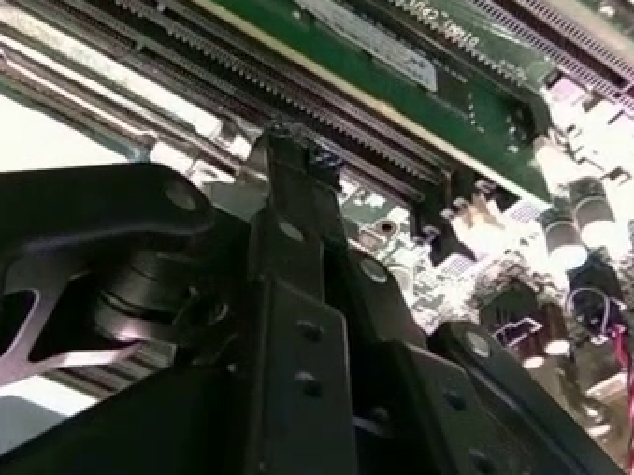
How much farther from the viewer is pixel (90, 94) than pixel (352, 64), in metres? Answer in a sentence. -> Seen from the camera, pixel (90, 94) lies further off than pixel (352, 64) by about 0.035m.
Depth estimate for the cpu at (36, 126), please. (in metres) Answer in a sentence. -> In camera coordinates, the cpu at (36, 126) has a depth of 0.155m.
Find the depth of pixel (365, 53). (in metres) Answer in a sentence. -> The depth of pixel (365, 53) is 0.124m.
